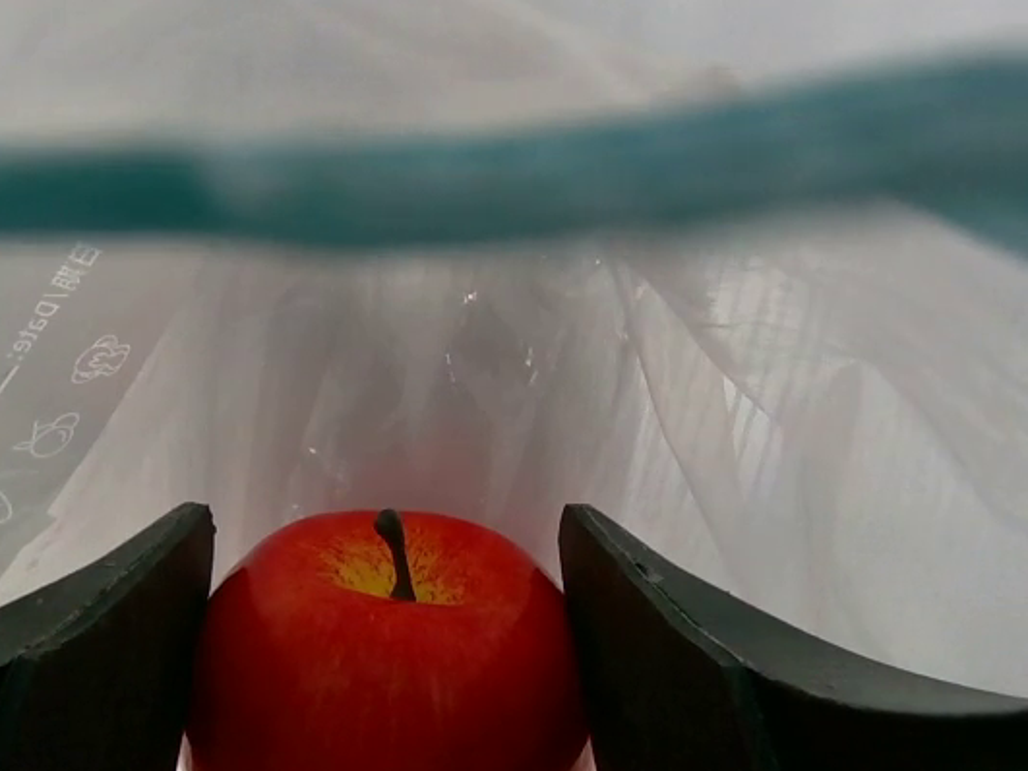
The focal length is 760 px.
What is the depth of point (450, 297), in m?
0.165
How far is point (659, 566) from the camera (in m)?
0.110
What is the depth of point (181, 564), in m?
0.121
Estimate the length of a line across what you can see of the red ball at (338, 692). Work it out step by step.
True span ≈ 6.1 cm
Opposite edges: (194, 692), (579, 692)
Apparent span = 579 - 194 = 385 px
